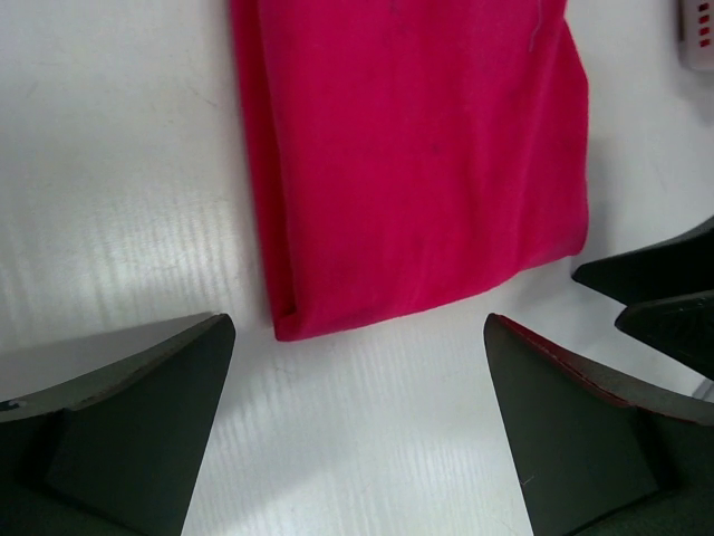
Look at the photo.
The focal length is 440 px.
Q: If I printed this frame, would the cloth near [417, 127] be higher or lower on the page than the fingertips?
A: higher
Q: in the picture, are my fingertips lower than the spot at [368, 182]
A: yes
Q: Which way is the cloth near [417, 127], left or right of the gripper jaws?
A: right
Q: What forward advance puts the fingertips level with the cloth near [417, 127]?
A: 8.4 cm
